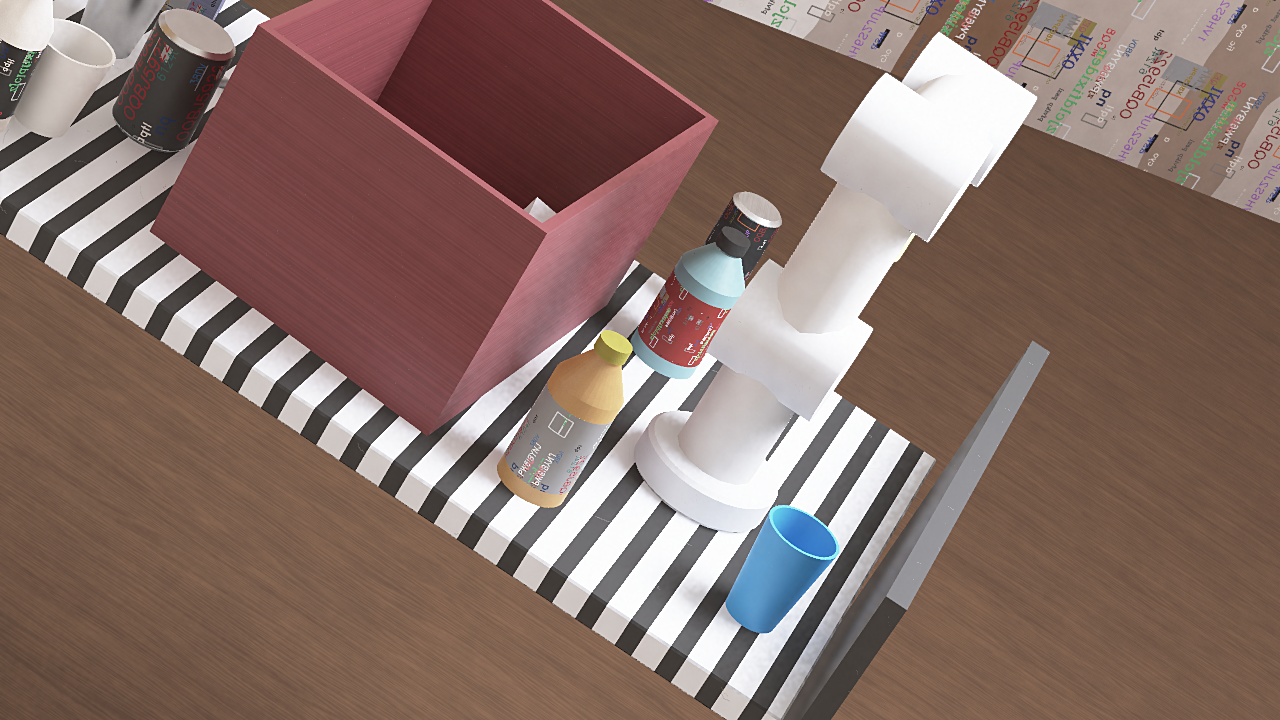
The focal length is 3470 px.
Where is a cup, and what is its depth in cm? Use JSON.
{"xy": [64, 79], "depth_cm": 297.1}
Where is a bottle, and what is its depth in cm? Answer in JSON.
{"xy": [566, 423], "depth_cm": 288.2}
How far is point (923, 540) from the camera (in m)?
2.870
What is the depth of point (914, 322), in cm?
561.0
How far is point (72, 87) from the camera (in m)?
2.977
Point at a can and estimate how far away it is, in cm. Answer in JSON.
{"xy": [173, 80], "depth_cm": 304.4}
